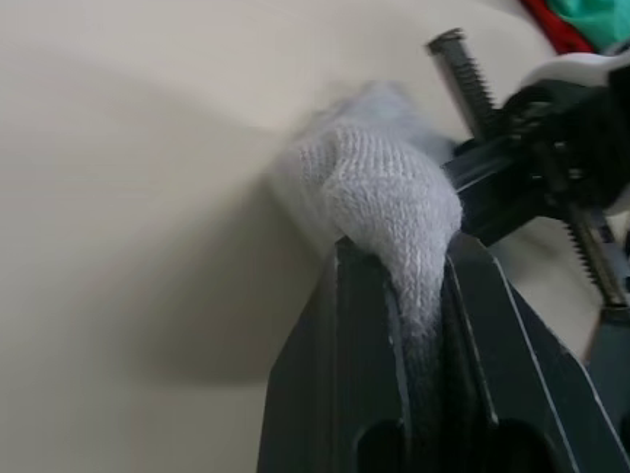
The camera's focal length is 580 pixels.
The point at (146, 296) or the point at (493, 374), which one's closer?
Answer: the point at (493, 374)
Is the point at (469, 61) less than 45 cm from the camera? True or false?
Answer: true
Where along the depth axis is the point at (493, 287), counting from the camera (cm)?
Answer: 7.1 cm
